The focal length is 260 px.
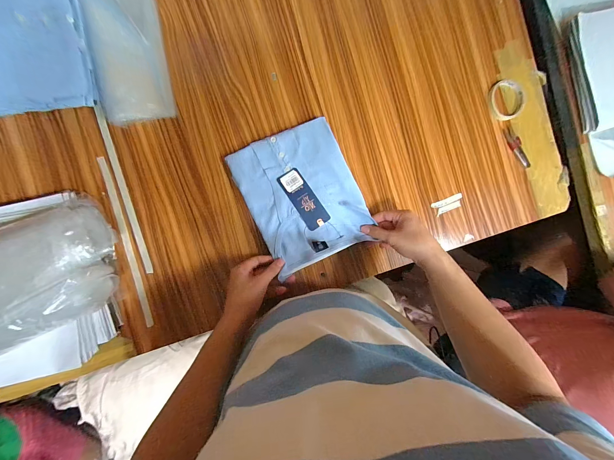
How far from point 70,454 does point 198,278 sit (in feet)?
3.703

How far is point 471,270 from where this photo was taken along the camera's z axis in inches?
35.84

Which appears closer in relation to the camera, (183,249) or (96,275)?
(96,275)

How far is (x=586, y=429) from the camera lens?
0.835 ft

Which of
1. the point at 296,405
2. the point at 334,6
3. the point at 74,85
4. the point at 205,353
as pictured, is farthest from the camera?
the point at 334,6

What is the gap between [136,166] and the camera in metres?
0.478

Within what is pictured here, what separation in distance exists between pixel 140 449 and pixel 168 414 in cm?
4.1

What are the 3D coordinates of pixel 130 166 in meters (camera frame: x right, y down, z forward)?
(-0.320, -0.116, 0.476)

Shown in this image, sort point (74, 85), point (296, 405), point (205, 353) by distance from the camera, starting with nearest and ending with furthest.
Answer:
point (296, 405) → point (205, 353) → point (74, 85)

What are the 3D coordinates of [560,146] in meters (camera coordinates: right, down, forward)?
(0.628, -0.208, 0.648)

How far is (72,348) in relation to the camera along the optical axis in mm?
412

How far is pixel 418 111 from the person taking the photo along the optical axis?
0.561 m

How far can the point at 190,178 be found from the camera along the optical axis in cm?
49.4

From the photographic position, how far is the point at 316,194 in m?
0.500

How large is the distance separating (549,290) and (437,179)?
0.511 meters

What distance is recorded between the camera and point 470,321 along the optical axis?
0.382 meters

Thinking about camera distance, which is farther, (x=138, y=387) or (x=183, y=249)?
(x=138, y=387)

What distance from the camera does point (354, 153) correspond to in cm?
54.2

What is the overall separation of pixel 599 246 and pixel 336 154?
69.8 centimetres

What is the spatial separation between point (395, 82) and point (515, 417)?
580 millimetres

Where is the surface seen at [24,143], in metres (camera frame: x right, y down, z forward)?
(-0.478, -0.147, 0.444)

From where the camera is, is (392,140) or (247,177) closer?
(247,177)

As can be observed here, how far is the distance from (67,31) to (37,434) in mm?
1269
